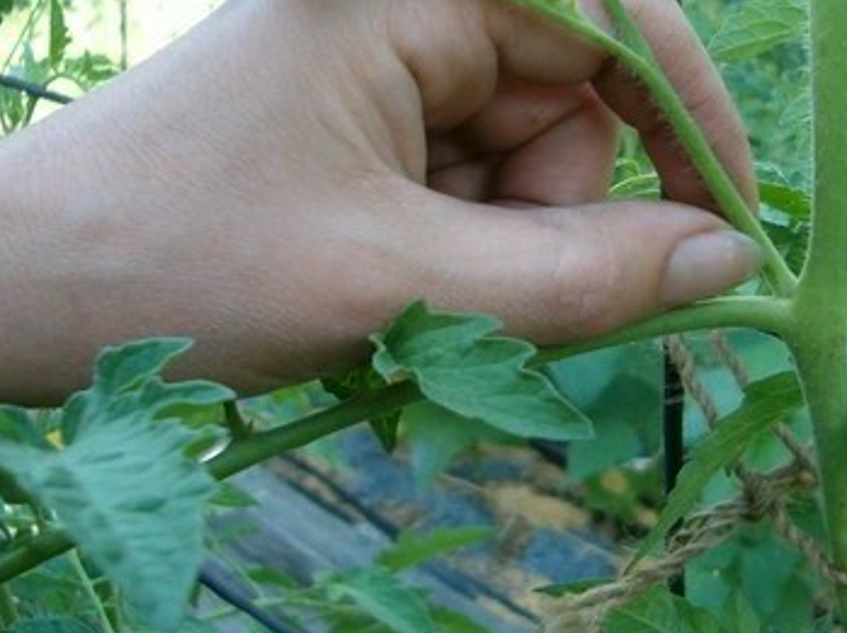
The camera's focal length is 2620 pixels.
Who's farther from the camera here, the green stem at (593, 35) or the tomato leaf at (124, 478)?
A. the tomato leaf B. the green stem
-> B
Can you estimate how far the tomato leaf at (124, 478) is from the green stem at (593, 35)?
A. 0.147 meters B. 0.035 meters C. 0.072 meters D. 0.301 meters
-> A
